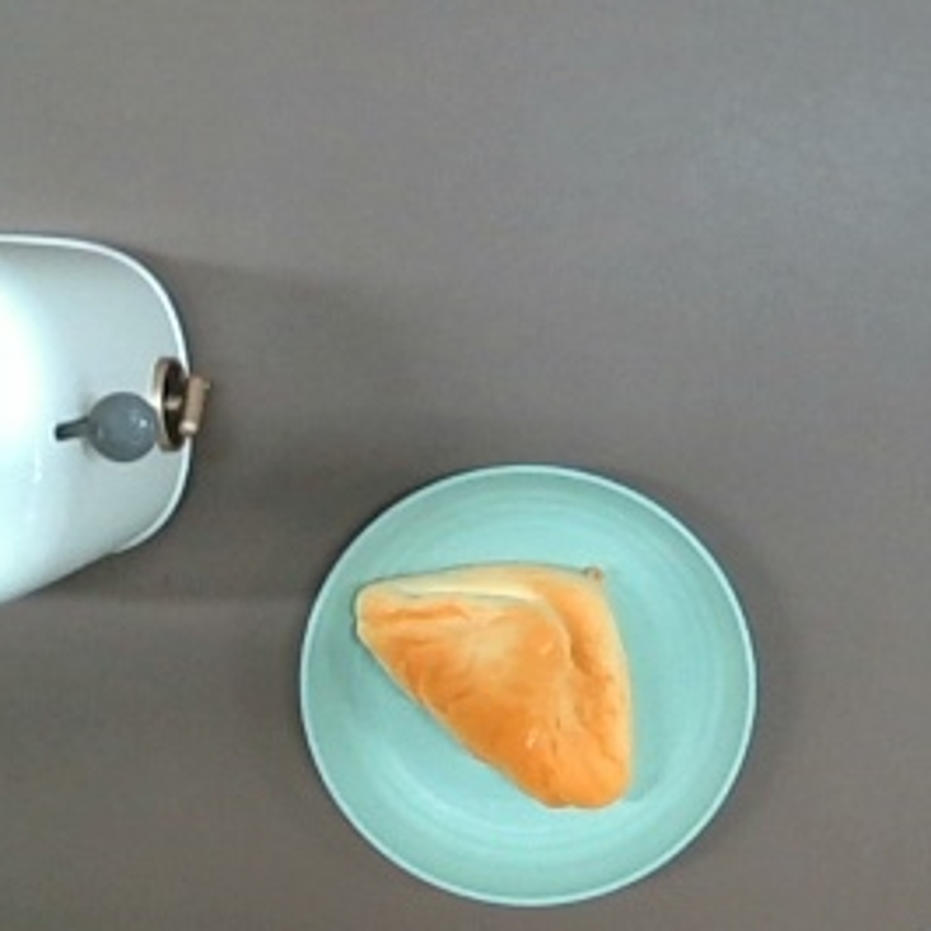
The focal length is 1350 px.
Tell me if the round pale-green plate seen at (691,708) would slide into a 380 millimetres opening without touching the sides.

yes

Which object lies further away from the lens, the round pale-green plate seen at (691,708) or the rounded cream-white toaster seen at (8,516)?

Probably the round pale-green plate.

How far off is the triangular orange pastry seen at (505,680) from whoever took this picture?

562 millimetres, roughly.

